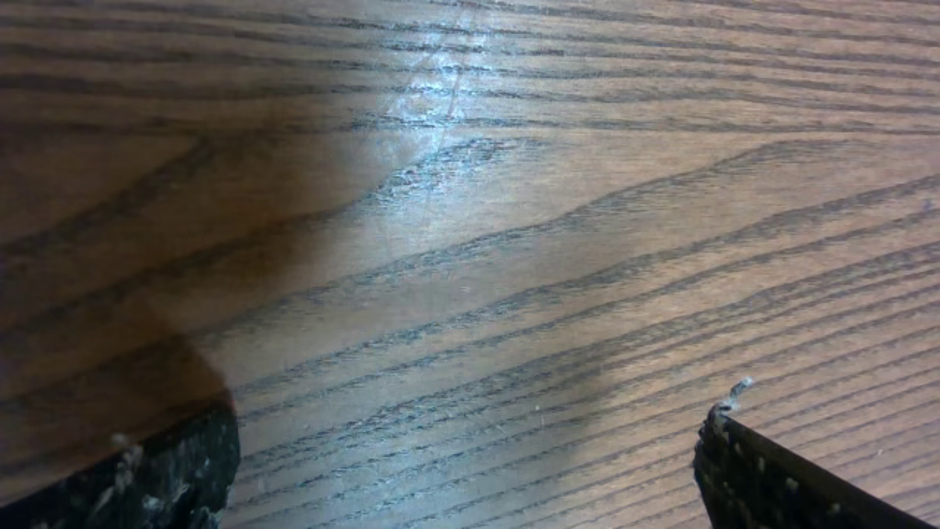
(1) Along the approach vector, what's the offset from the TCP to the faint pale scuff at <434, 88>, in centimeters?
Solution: ~2.8 cm.
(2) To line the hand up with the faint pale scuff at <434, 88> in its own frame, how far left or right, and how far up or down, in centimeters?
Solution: Left: 0.6 cm, up: 6.2 cm.
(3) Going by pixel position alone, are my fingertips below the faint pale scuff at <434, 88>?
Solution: Yes.
